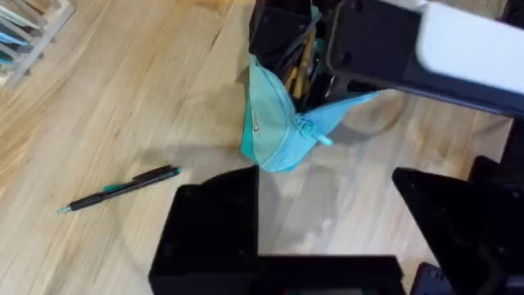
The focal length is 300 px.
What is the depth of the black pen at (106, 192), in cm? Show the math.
Actual size ≈ 14.5 cm
Opposite edges: (58, 209), (177, 168)
Apparent size = √((177 - 58)² + (209 - 168)²) = 126 px
Distance from the camera = focal length × actual size / apparent size = 300 × 14.5 / 126 = 34.5 cm
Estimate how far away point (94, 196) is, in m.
0.351
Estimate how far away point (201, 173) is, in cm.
37.9
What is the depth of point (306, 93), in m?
0.368
